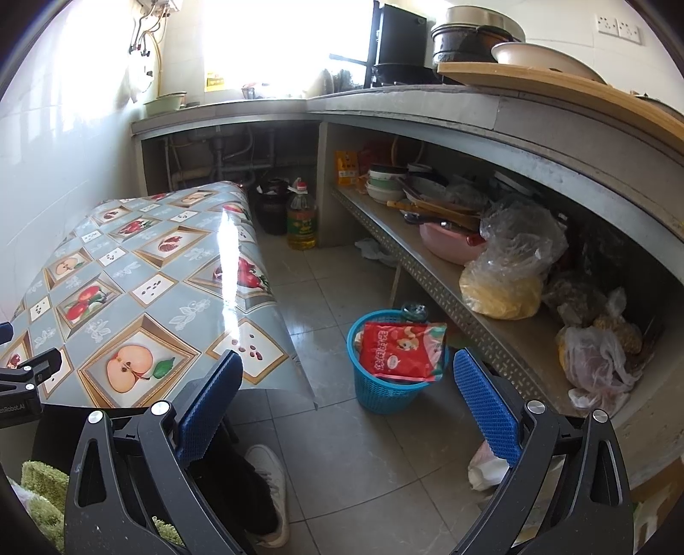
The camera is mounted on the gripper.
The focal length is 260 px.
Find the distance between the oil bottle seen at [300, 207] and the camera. 122.2 cm
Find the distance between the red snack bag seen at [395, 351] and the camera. 58.3 cm
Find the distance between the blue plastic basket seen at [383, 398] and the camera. 57.6 cm
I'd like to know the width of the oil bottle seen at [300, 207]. 14.6 cm
